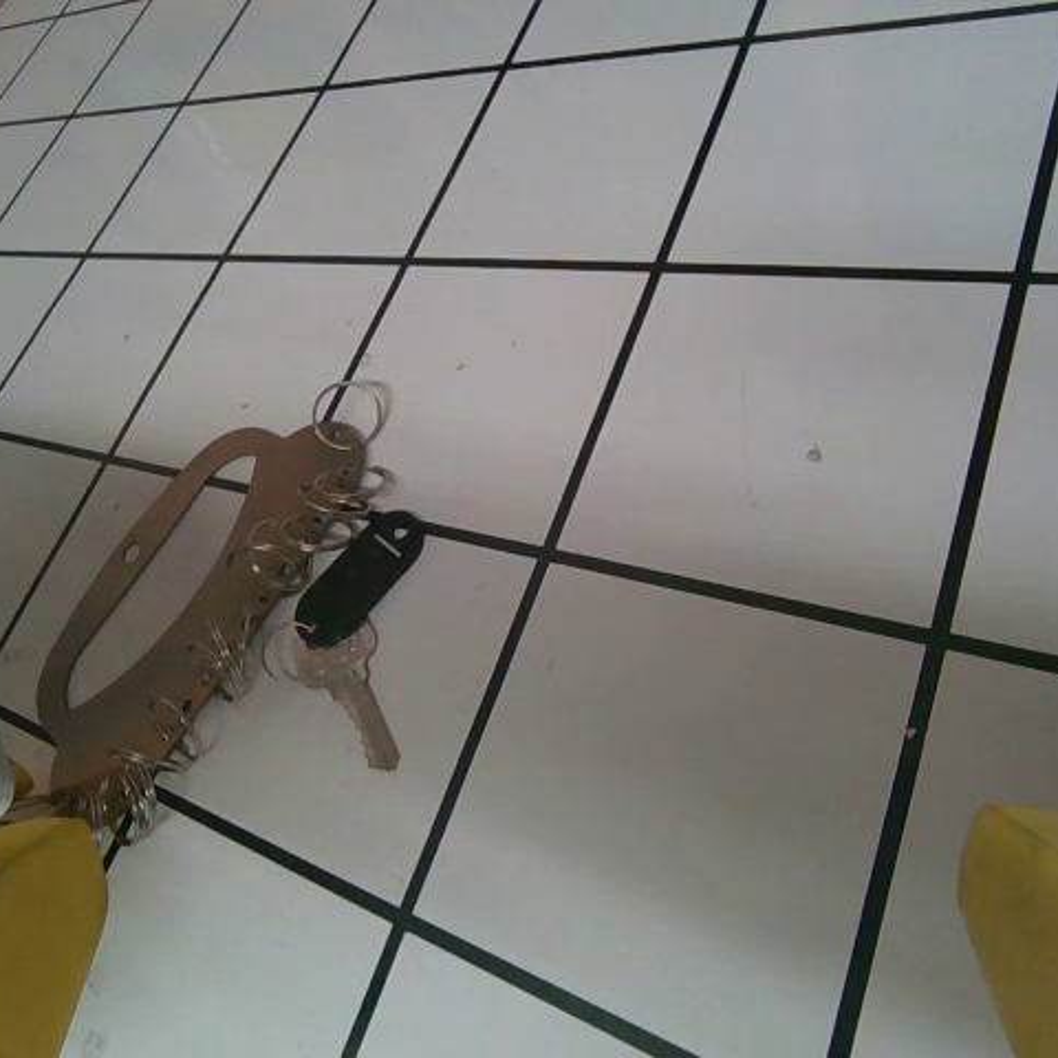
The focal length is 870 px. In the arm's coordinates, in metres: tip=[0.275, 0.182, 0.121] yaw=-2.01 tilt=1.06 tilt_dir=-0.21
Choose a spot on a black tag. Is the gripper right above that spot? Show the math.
Black tag: pixel (336, 607)
Spot straight below the gripper: (731, 957)
Gap right in the image ≈ -0.101 m
Gap up in the image ≈ 0.100 m
Image right, in the arm's axes = (cos(yaw), sin(yaw)) = (cos(-2.01), sin(-2.01)) = (-0.425, -0.905)
Image up, in the arm's axes = (-sin(yaw), cos(yaw)) = (0.905, -0.425)
Move = gap right × image right + gap up × image up = -0.101 × (-0.425, -0.905) + 0.100 × (0.905, -0.425) = (0.133, 0.049) m
Target = tip + move = (0.275, 0.182) + (0.133, 0.049) = (0.408, 0.231) m
Distance to move = √(0.133² + 0.049²) = 0.142 m
Lined up (within 0.02 m)? 0.142 ≥ 0.02, so no
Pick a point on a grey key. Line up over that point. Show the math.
Grey key: pixel (336, 671)
Spot straight below the gripper: (731, 957)
Gap right in the image ≈ -0.101 m
Gap up in the image ≈ 0.079 m
Image right, in the arm's axes = (cos(yaw), sin(yaw)) = (cos(-2.01), sin(-2.01)) = (-0.425, -0.905)
Image up, in the arm's axes = (-sin(yaw), cos(yaw)) = (0.905, -0.425)
Move = gap right × image right + gap up × image up = -0.101 × (-0.425, -0.905) + 0.079 × (0.905, -0.425) = (0.114, 0.058) m
Target = tip + move = (0.275, 0.182) + (0.114, 0.058) = (0.389, 0.240) m
Distance to move = √(0.114² + 0.058²) = 0.128 m
Lined up to begin with (within 0.02 m)? 0.128 ≥ 0.02, so no
